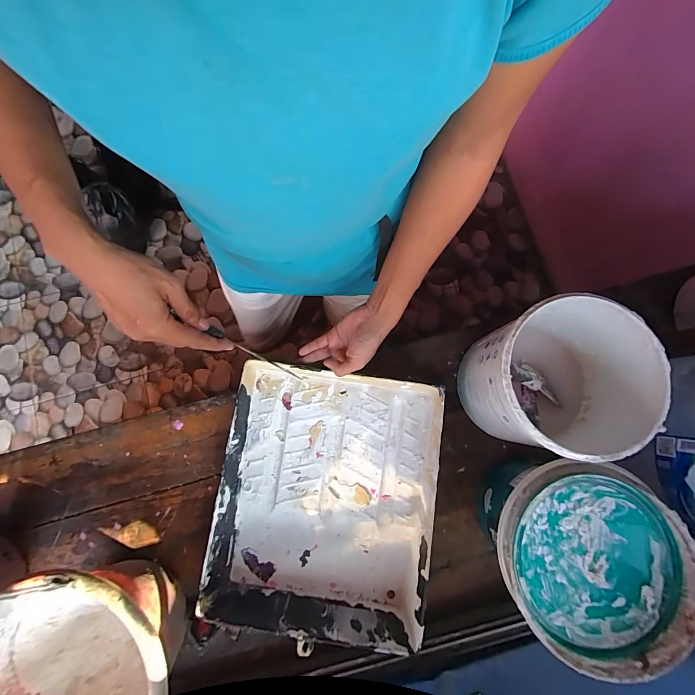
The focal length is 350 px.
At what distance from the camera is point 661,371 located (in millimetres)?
377

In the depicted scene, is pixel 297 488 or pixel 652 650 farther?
pixel 297 488

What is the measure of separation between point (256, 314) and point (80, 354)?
3.408 ft

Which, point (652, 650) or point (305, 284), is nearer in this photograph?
point (652, 650)

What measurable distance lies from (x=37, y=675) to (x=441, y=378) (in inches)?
25.77

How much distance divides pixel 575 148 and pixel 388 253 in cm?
120.0

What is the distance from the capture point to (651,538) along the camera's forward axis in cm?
34.2

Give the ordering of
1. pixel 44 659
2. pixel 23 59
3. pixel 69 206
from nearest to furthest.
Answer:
1. pixel 23 59
2. pixel 69 206
3. pixel 44 659

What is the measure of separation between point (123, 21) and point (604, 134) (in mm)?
1420

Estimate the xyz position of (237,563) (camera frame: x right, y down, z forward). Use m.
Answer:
(-0.160, 0.317, 0.517)

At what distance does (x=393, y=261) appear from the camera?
0.42 metres

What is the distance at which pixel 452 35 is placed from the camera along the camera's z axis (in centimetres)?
15.9

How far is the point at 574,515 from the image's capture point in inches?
13.58

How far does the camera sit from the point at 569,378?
513mm

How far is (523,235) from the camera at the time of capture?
1389 mm

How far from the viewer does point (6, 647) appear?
1.383 feet

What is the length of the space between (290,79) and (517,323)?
0.33 meters

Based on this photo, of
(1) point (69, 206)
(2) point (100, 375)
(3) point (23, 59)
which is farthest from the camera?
(2) point (100, 375)

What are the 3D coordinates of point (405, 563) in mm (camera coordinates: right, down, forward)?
(84, 312, 508)

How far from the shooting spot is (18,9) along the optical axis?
14.4 cm

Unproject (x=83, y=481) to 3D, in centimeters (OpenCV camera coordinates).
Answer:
(-40.3, 20.5, 54.3)

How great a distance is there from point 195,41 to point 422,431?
47.2 cm

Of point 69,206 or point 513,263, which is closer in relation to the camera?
point 69,206
